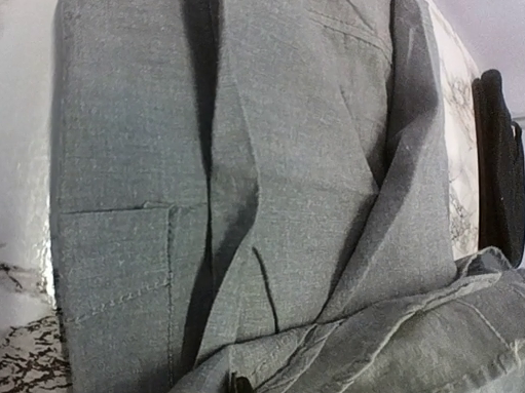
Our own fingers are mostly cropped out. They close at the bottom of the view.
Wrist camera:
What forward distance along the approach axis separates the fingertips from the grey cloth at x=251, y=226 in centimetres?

about 4.3 cm

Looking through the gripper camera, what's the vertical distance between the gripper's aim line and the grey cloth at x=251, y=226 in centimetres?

3.3 cm up

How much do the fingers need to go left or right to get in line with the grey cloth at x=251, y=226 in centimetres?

1.0 cm right

